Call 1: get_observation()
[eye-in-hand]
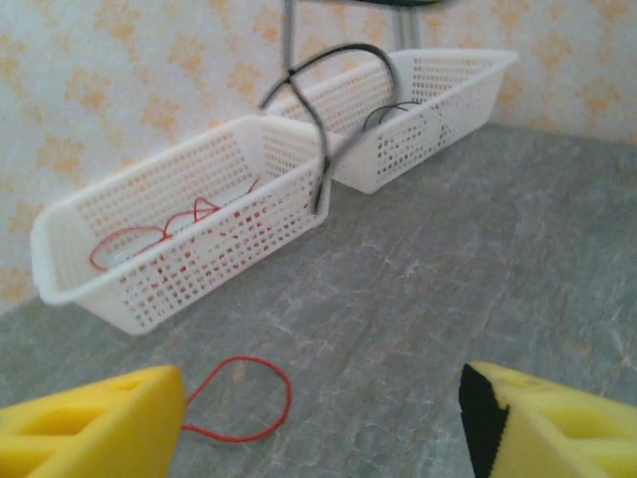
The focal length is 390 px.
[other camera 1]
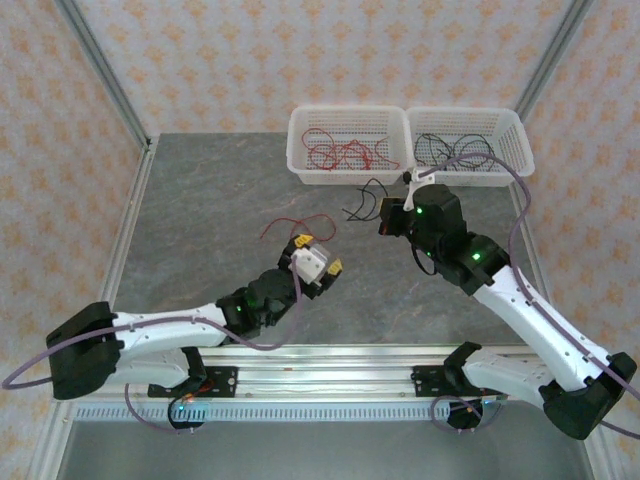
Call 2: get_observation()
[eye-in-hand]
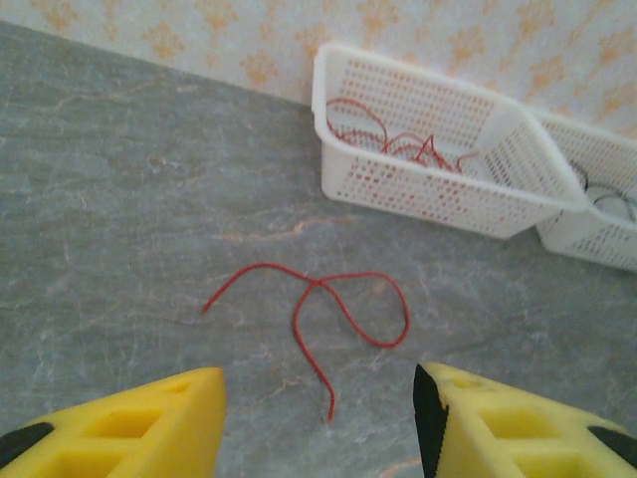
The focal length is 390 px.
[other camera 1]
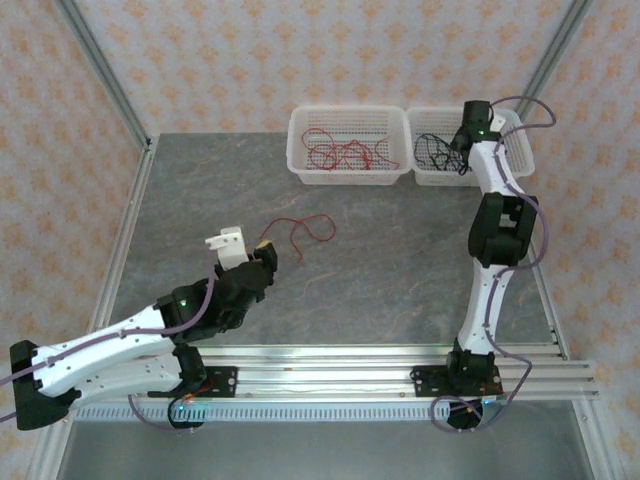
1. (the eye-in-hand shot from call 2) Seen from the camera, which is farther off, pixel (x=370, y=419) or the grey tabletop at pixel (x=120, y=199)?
The grey tabletop at pixel (x=120, y=199).
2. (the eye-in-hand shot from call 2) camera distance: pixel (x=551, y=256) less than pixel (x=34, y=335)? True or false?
False.
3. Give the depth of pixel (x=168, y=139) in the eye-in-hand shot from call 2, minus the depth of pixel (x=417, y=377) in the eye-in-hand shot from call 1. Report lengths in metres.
0.173 metres.
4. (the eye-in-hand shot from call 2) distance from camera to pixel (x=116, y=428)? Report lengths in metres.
0.073 metres.
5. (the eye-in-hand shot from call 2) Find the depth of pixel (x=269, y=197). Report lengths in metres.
0.472 metres.
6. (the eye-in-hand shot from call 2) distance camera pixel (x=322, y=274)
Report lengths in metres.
0.421 metres.
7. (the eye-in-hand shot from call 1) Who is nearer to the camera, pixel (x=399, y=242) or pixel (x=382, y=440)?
Pixel (x=382, y=440).
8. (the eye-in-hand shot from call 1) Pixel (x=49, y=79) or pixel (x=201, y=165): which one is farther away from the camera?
Pixel (x=201, y=165).
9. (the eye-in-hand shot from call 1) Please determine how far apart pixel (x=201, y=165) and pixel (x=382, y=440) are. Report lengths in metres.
0.474 metres.
